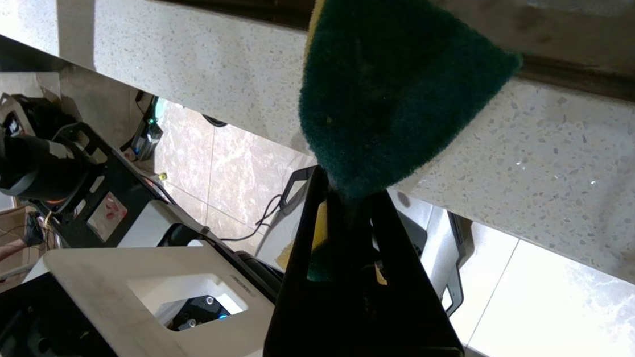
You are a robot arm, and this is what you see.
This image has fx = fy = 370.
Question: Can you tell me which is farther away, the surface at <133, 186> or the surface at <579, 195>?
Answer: I think the surface at <133, 186>.

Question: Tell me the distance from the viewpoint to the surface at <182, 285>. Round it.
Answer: I'd estimate 38 centimeters.

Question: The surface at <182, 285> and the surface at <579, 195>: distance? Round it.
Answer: ~36 centimeters

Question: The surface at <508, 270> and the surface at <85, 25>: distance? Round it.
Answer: Straight line: 118 centimeters.

